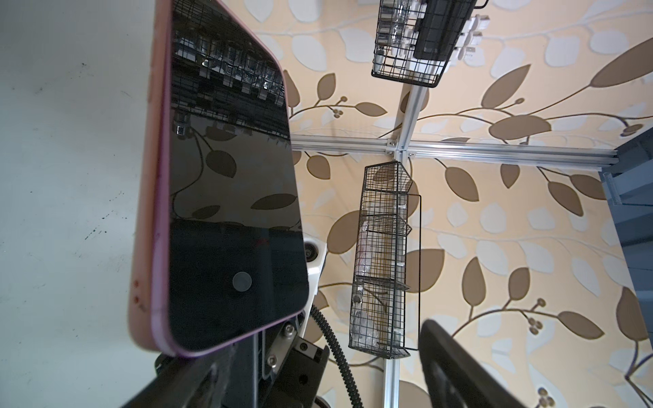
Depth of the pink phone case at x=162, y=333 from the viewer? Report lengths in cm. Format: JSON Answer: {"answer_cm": 6.4}
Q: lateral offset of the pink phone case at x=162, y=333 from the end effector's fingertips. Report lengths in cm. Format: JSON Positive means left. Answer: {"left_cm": 4.6}
